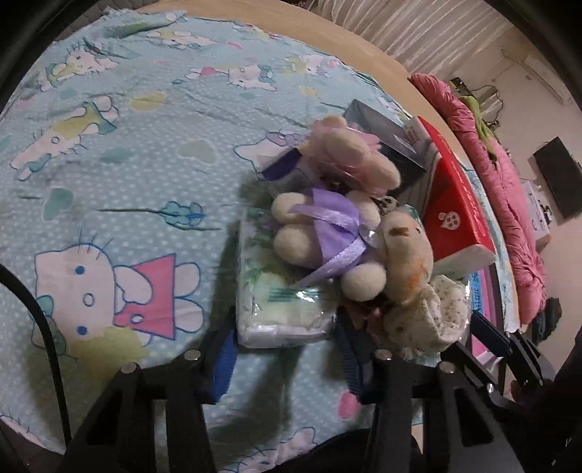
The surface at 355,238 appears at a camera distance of 3.9 in.
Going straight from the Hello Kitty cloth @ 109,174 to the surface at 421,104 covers 37.9 in.
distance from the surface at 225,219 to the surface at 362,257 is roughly 3.4 in
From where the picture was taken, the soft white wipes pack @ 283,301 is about 4.0 in away.
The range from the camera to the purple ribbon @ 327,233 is 3.7 in.
